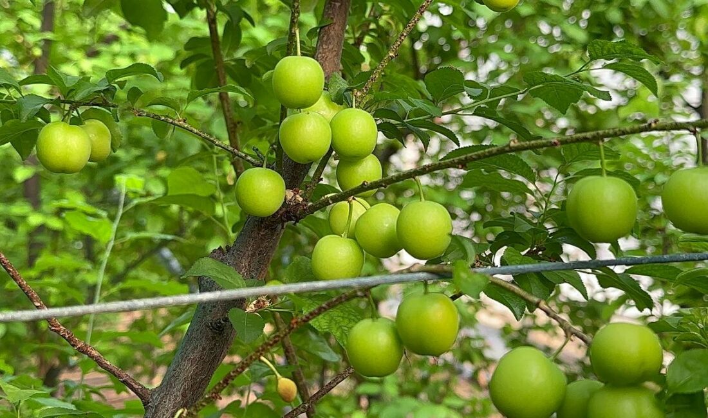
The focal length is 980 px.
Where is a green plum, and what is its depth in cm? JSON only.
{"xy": [374, 347], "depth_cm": 53.8}
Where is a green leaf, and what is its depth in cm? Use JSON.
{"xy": [617, 51], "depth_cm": 64.8}
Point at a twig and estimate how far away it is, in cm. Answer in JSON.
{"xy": [270, 346], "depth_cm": 55.1}
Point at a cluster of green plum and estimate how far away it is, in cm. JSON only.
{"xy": [407, 332], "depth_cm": 52.9}
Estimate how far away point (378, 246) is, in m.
0.593
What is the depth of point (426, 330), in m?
0.522
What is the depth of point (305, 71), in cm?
61.8
